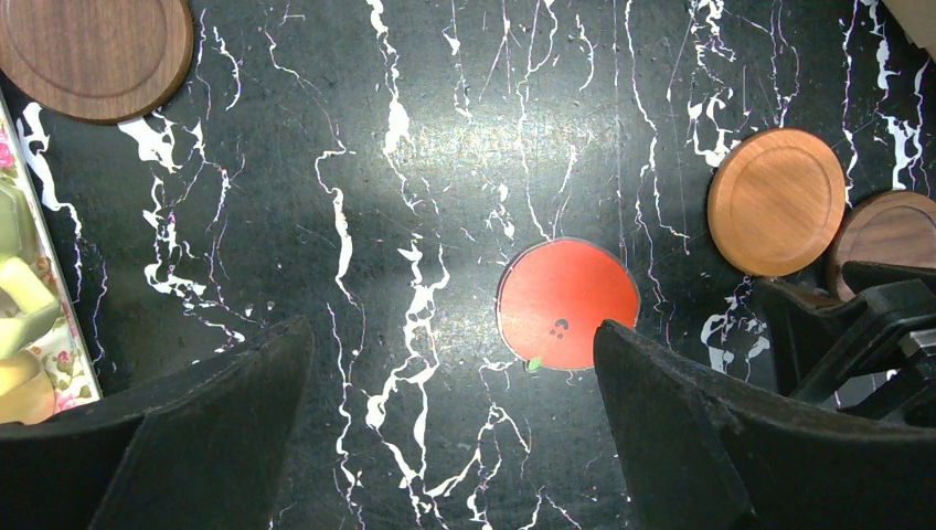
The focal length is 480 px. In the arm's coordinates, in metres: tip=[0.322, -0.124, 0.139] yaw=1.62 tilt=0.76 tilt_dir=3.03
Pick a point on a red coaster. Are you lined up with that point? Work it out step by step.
Red coaster: pixel (566, 304)
Spot straight below the gripper: (421, 272)
Error right in the image ≈ 0.085 m
Error up in the image ≈ -0.019 m
Image right, in the arm's axes = (cos(yaw), sin(yaw)) = (cos(1.62), sin(1.62)) = (-0.049, 0.999)
Image up, in the arm's axes = (-sin(yaw), cos(yaw)) = (-0.999, -0.049)
Move = error right · image right + error up · image up = 0.085 · (-0.049, 0.999) + (-0.019) · (-0.999, -0.049) = (0.015, 0.086) m
Target = tip + move = (0.322, -0.124) + (0.015, 0.086) = (0.337, -0.038) m
Length of the move = √(0.015² + 0.086²) = 0.087 m
Lined up (within 0.02 m)? 0.087 ≥ 0.02, so no
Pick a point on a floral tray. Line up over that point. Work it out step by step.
Floral tray: pixel (64, 356)
Spot straight below the gripper: (421, 272)
Error right in the image ≈ -0.187 m
Error up in the image ≈ -0.041 m
Image right, in the arm's axes = (cos(yaw), sin(yaw)) = (cos(1.62), sin(1.62)) = (-0.049, 0.999)
Image up, in the arm's axes = (-sin(yaw), cos(yaw)) = (-0.999, -0.049)
Move = error right · image right + error up · image up = -0.187 · (-0.049, 0.999) + (-0.041) · (-0.999, -0.049) = (0.050, -0.185) m
Target = tip + move = (0.322, -0.124) + (0.050, -0.185) = (0.372, -0.309) m
Length of the move = √(0.050² + (-0.185)²) = 0.192 m
Lined up already (within 0.02 m)? 0.192 ≥ 0.02, so no
